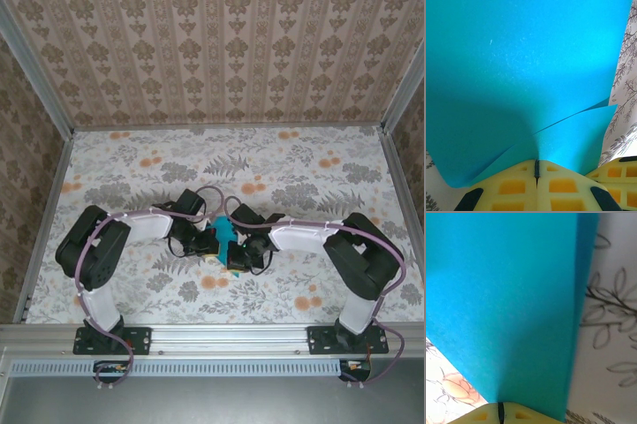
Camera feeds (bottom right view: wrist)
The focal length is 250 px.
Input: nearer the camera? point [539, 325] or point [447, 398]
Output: point [539, 325]
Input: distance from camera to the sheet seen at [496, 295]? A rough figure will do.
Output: I'd say 69 millimeters.
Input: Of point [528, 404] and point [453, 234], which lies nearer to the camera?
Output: point [453, 234]
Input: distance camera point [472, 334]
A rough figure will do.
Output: 79 millimeters or so.
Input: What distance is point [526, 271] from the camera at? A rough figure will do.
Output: I'd say 63 millimeters.
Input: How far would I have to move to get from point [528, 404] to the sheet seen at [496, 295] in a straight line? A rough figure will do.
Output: My estimate is 40 millimeters.
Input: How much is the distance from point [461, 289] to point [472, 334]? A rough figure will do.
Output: Approximately 16 millimeters.
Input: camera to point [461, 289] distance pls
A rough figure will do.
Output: Looks like 72 millimeters.
